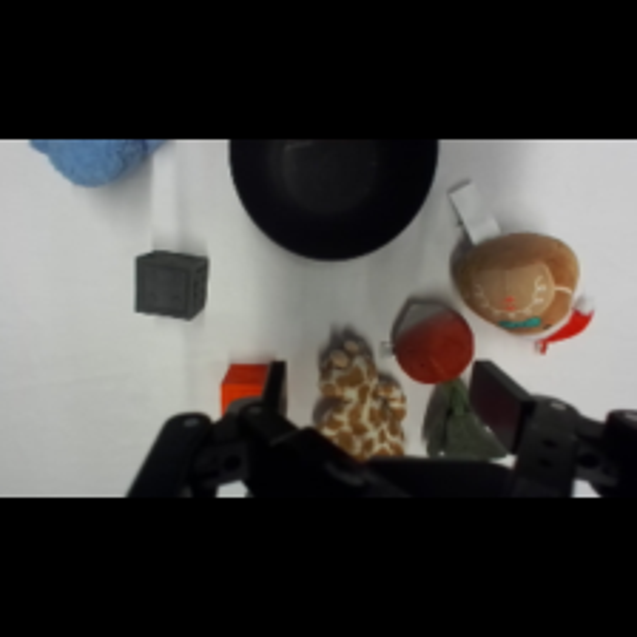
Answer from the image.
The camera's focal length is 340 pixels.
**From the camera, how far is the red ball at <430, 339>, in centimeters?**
33.2 cm

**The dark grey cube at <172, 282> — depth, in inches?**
13.0 in

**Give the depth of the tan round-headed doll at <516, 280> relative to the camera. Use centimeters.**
30.5 cm

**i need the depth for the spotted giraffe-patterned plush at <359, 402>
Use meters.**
0.372 m

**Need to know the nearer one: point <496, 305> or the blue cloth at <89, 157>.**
the blue cloth at <89, 157>

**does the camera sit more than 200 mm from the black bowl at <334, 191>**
yes

